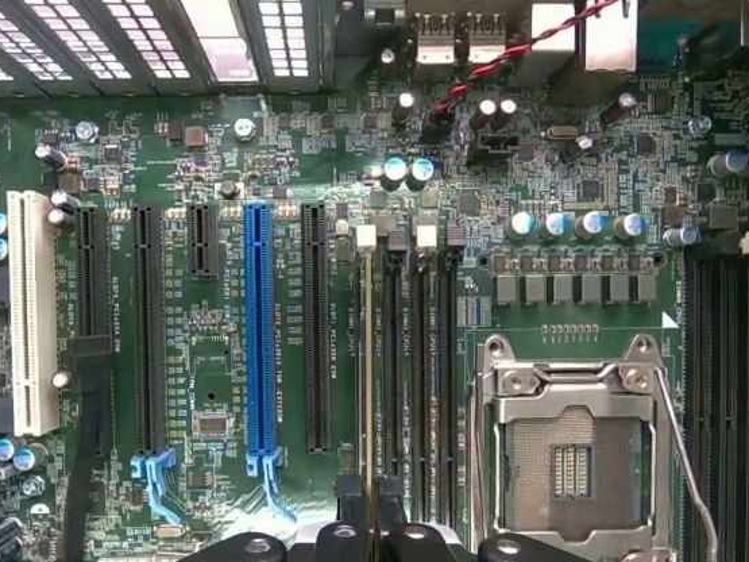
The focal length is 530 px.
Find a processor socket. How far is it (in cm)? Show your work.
Pixel: (572, 435)
Opposite edges: (470, 457), (670, 457)
Size in the image = 670 - 470 = 200 px
Actual size ~ 7.6 cm
Depth = focal length * actual size / size in the image = 530 * 7.6 / 200 = 20.1 cm
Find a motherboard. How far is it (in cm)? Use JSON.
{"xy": [324, 291], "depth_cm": 19.5}
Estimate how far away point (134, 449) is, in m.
0.200
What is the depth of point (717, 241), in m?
0.183
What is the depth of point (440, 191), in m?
0.198
